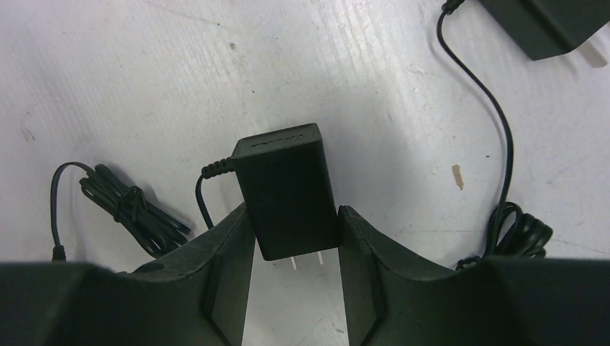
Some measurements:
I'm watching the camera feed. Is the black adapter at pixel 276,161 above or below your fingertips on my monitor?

In the shot, the black adapter at pixel 276,161 is above the fingertips.

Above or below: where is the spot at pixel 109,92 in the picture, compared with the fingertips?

The spot at pixel 109,92 appears above the fingertips in the picture.

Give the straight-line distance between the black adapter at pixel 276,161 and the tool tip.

3.5 centimeters from the fingertips.

